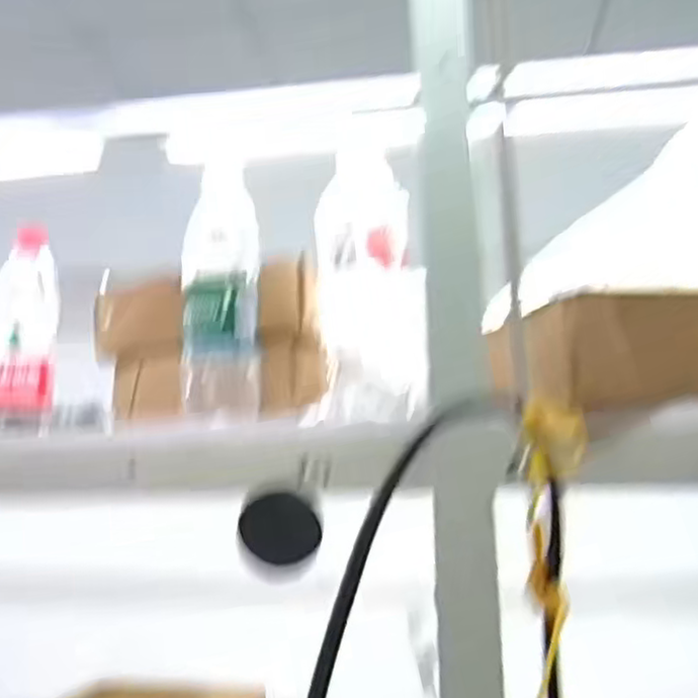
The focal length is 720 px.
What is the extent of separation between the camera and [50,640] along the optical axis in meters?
2.346

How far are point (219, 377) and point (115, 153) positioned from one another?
2.556 feet

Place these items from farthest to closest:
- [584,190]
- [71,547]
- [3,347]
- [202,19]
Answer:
[202,19]
[71,547]
[584,190]
[3,347]

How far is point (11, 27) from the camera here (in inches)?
93.20

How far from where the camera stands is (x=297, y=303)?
65.6cm

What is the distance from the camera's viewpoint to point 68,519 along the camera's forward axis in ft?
7.031

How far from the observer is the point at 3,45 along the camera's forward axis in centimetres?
238.1

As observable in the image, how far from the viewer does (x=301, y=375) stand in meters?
0.609

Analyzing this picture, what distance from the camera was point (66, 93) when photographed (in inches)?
99.59

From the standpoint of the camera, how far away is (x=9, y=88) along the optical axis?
2443mm

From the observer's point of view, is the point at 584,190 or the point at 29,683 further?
the point at 29,683

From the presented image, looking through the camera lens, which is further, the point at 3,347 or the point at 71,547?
the point at 71,547

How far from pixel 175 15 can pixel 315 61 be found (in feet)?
1.619

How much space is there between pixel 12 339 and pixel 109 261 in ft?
0.679

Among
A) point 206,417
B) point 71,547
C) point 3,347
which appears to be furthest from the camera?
point 71,547

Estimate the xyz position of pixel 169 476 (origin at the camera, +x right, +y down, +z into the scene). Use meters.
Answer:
(-0.133, 0.095, 0.531)

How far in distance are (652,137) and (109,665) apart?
7.365 feet

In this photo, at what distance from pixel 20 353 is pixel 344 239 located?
0.388 m

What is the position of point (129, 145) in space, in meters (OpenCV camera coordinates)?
(-0.375, -0.349, 1.231)

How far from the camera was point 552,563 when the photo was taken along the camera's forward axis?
26.6 centimetres

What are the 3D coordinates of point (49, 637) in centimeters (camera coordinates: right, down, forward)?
(-97.6, 93.9, 233.7)

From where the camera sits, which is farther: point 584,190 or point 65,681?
point 65,681

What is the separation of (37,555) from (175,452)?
1.974 meters
